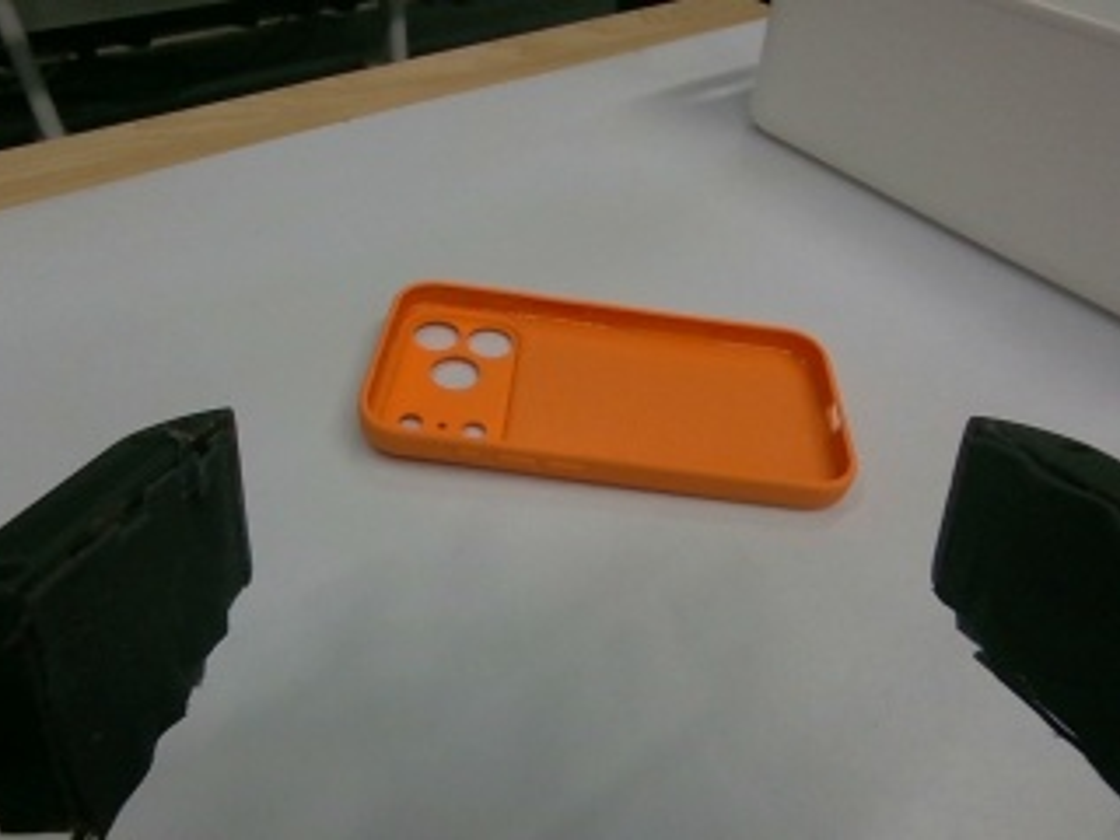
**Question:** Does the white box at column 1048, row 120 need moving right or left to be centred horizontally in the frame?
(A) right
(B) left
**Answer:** (B)

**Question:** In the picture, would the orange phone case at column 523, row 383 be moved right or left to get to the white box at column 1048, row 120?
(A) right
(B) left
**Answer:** (A)

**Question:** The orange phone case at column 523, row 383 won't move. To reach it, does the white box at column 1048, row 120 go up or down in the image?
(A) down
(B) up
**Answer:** (A)

